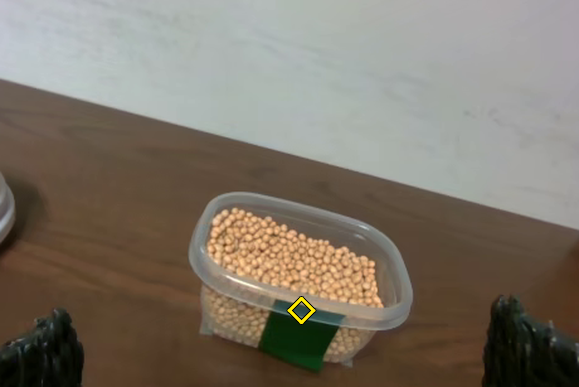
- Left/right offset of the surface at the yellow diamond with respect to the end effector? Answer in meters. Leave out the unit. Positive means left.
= -0.016
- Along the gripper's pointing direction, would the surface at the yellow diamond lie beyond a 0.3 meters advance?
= No
